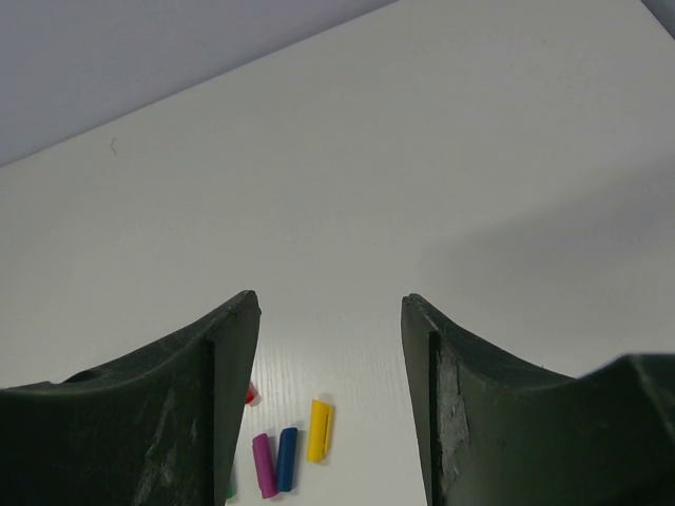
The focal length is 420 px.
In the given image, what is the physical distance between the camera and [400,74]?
43.8cm

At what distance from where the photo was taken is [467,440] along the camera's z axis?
0.069 m

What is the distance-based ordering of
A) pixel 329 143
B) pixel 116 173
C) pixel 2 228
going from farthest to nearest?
1. pixel 2 228
2. pixel 116 173
3. pixel 329 143

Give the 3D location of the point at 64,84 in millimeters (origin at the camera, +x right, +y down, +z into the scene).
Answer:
(-368, -217, 538)

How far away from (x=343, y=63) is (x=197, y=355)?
45.4cm

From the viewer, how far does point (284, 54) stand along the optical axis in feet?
1.710

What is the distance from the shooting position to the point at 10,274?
516mm

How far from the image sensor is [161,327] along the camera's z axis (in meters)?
0.396

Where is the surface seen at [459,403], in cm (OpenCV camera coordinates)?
(2.0, 2.7, 7.3)

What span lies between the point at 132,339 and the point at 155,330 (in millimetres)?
27

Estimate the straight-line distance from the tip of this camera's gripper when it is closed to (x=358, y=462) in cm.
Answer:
18.8

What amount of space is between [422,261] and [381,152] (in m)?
0.125

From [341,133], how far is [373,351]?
229 mm

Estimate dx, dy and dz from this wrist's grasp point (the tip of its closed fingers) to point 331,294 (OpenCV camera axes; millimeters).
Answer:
(-9, 21, 201)

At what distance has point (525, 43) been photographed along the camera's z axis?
0.400 meters

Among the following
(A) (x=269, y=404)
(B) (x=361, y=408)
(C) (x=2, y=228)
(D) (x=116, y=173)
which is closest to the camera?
(B) (x=361, y=408)

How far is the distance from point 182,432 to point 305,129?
0.405 meters

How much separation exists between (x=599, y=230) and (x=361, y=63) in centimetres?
30.7

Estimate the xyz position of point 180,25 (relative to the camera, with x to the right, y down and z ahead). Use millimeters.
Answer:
(-197, -268, 491)

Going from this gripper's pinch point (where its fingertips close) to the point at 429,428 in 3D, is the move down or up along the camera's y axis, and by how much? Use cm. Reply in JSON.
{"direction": "down", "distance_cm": 2.6}

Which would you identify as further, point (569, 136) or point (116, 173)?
point (116, 173)

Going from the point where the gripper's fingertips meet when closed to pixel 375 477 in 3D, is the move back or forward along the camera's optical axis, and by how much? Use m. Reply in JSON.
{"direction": "forward", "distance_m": 0.128}

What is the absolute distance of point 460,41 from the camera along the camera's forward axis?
430 millimetres

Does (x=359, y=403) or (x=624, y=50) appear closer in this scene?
(x=359, y=403)

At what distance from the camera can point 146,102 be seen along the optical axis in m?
0.578

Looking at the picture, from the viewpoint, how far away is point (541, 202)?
1.060 feet

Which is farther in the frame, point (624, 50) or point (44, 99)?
point (44, 99)
